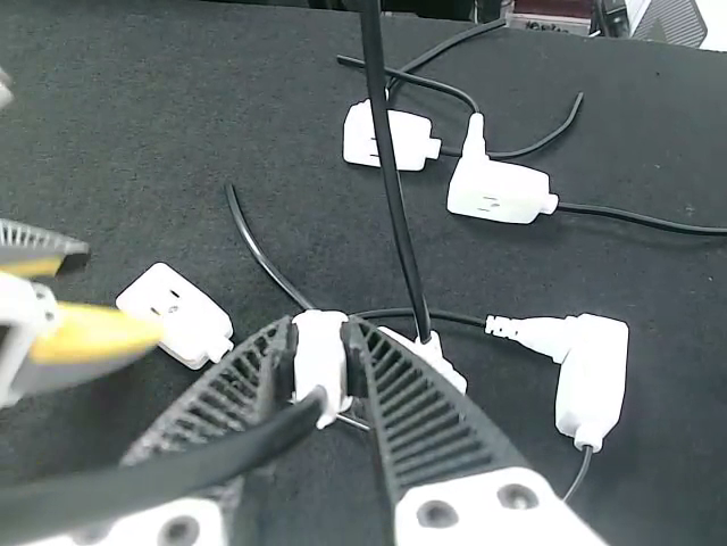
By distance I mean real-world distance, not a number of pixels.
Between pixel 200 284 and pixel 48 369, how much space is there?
3.46 inches

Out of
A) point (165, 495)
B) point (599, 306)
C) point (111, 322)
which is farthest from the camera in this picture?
point (599, 306)

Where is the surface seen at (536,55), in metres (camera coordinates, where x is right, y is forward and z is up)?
(0.106, 0.341, 0.145)

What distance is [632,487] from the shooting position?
21.1cm

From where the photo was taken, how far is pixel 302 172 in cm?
29.2

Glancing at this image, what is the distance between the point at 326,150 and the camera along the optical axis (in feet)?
0.98

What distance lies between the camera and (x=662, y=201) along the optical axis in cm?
28.3

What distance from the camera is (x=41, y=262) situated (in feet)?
0.68

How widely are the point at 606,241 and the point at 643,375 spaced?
73 millimetres

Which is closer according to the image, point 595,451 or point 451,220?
point 595,451

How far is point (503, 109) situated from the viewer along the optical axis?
0.32 meters

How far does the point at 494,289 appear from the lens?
0.26m

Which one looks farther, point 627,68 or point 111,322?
point 627,68

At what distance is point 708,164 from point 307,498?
28.3 centimetres

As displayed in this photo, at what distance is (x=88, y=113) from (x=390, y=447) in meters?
0.31

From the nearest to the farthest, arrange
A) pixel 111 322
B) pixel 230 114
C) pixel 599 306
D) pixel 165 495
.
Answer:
pixel 165 495
pixel 111 322
pixel 599 306
pixel 230 114

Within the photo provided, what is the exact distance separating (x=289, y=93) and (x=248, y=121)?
0.03 meters

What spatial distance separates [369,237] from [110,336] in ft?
0.43

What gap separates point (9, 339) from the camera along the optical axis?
16.3cm

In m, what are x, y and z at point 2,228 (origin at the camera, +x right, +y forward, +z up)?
(-0.149, 0.204, 0.018)

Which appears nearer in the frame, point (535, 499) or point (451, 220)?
point (535, 499)

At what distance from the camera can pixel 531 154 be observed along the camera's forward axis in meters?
0.30

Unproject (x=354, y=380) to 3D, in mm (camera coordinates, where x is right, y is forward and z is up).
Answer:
(-5, 121, -25)
